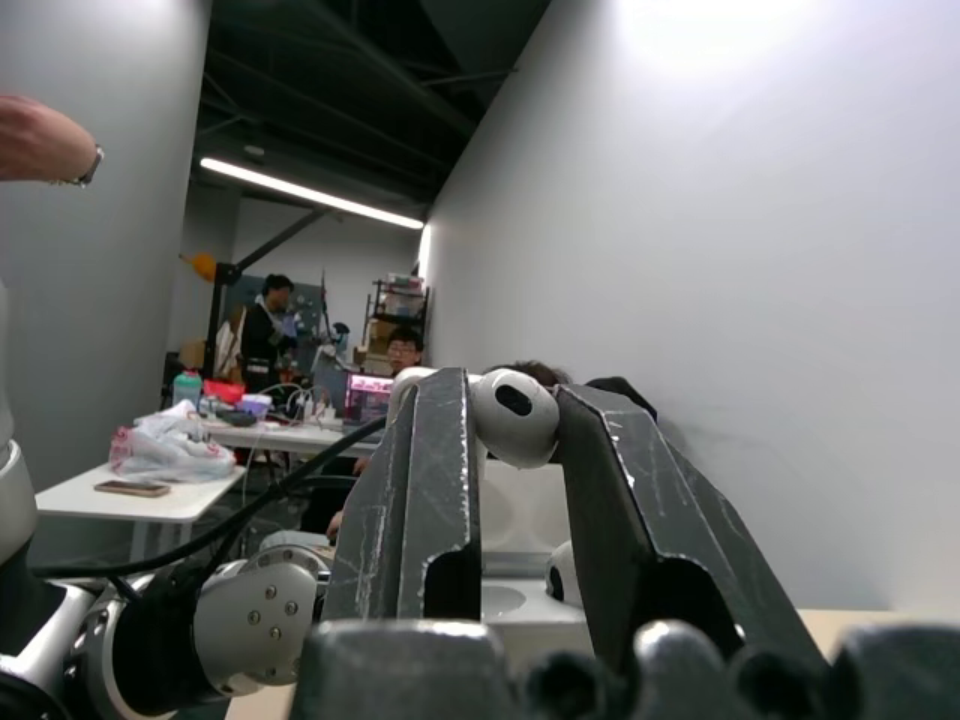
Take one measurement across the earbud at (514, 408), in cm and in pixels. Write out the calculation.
Physical size ≈ 1.6 cm
Edge pixels: (514, 371), (514, 465)
Size in the image = 465 - 371 = 94 px
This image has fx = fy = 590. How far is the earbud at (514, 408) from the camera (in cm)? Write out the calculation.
Distance from the camera = focal length * physical size / size in the image = 590 * 1.6 / 94 = 10.0 cm
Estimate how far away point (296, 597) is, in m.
0.242
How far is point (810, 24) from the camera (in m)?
1.056
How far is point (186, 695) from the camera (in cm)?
24.8
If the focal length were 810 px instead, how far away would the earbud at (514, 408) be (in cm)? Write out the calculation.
Distance from the camera = focal length * physical size / size in the image = 810 * 1.6 / 94 = 13.8 cm
